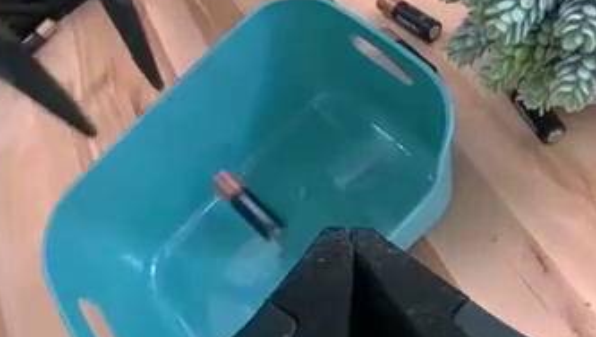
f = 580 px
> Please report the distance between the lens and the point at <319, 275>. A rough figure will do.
around 8 cm
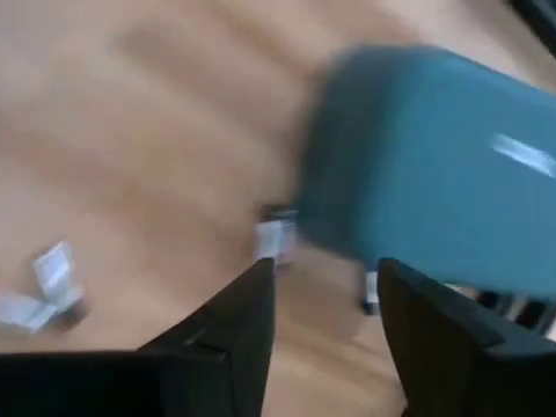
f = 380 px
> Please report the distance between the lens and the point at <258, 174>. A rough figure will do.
around 25 cm
